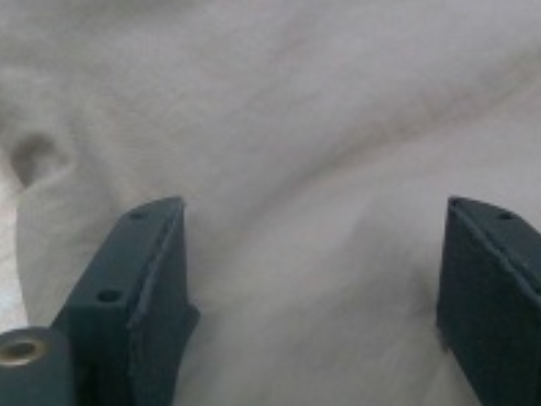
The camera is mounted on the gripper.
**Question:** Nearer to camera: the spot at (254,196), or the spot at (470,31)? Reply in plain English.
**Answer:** The spot at (254,196) is nearer the lens.

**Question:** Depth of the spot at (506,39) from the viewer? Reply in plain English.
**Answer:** Maybe 14.6 cm.

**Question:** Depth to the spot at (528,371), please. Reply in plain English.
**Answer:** 7.3 cm, roughly.

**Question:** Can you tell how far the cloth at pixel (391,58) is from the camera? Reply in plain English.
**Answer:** The camera is 13.5 cm from the cloth at pixel (391,58).

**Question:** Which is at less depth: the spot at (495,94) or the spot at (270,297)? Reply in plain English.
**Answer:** Going with the spot at (270,297).

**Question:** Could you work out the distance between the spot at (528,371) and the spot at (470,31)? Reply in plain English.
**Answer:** That's roughly 9.8 cm.

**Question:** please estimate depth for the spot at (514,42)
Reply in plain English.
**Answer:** Depth: 14.6 cm.

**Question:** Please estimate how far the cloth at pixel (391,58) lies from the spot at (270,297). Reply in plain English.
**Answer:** That's roughly 6.6 cm.

